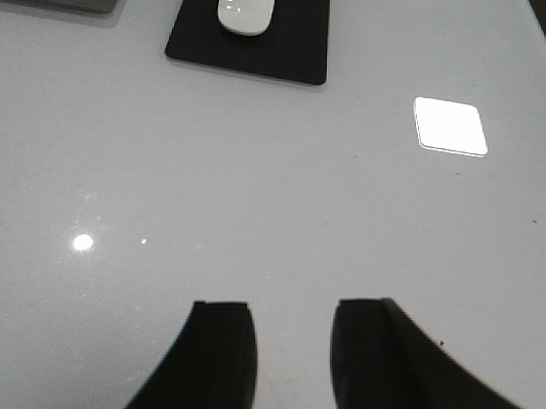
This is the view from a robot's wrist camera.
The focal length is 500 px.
Please identify which of the spot at column 102, row 89 and the spot at column 42, row 248 is nearest the camera.
=> The spot at column 42, row 248 is nearer.
How far apart are the spot at column 102, row 89 and the spot at column 256, row 179 in real space, point to point?
=> Estimated: 167 mm.
Compute the norm of the vector from the spot at column 261, row 56 to the spot at column 181, row 360.
=> I'd say 472 mm.
